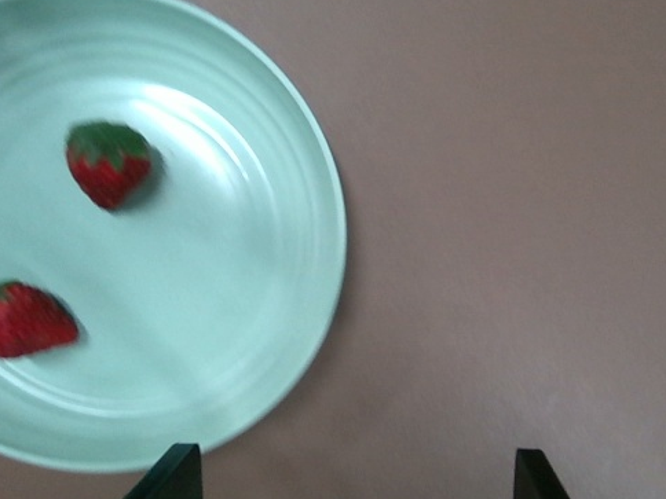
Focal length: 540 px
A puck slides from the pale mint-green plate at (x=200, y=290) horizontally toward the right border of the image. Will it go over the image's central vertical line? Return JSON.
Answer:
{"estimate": "yes"}
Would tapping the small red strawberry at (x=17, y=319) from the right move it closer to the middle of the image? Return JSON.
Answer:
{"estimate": "no"}
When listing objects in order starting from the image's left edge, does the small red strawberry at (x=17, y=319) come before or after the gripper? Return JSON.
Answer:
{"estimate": "before"}
